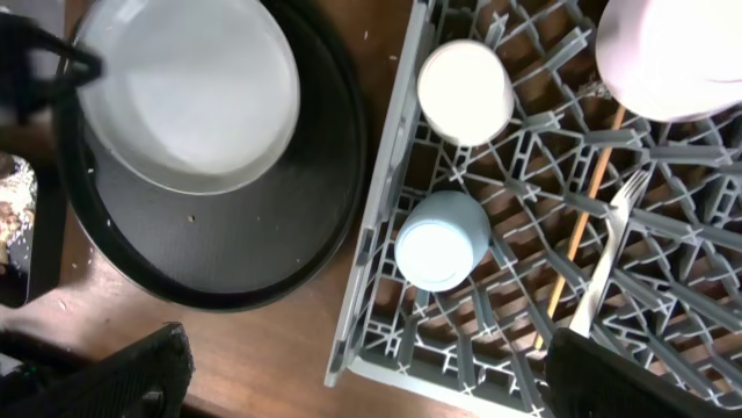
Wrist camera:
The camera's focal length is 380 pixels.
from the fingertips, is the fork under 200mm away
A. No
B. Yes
A
